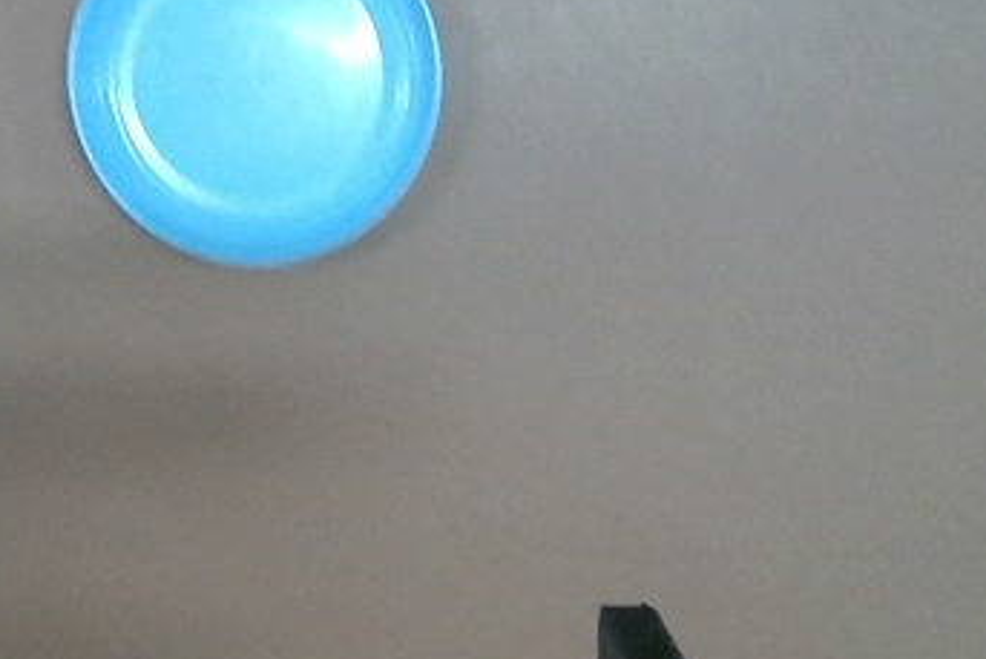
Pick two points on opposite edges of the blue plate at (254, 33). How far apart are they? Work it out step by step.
Actual size ≈ 19.7 cm
Edges: (70, 74), (441, 74)
Size in pixels = 441 - 70 = 371 px
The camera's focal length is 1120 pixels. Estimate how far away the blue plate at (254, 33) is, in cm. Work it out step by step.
Distance from the camera = focal length × actual size / size in pixels = 1120 × 19.7 / 371 = 59.5 cm
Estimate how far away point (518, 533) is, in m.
0.63
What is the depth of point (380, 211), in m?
0.59
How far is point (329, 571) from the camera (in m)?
0.64
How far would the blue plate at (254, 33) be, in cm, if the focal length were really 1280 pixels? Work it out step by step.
Distance from the camera = focal length × actual size / size in pixels = 1280 × 19.7 / 371 = 68.0 cm
